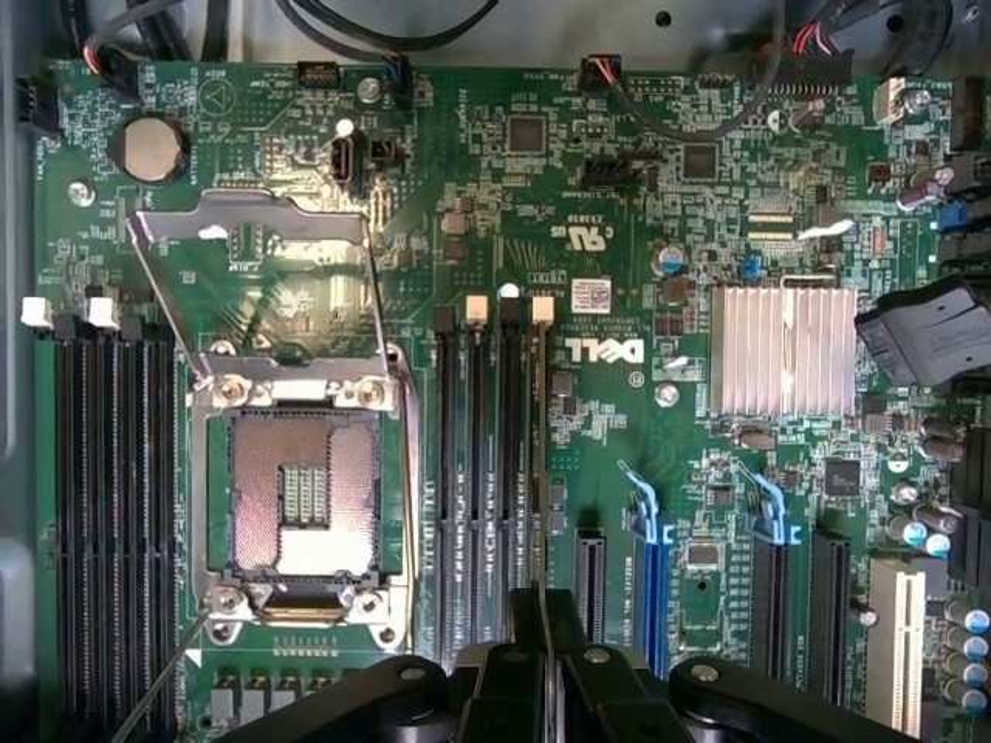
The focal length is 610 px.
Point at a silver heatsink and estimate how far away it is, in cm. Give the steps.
Position in the image: (784, 347)
Opposite edges: (713, 352), (853, 352)
Size in pixels = 853 - 713 = 140 px
Actual size ~ 4.5 cm
Distance = focal length * actual size / size in pixels = 610 * 4.5 / 140 = 19.6 cm
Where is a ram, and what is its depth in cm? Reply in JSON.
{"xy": [542, 527], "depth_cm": 20.2}
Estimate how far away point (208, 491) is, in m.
0.206
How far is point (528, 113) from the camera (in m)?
0.204
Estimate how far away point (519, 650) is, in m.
0.111
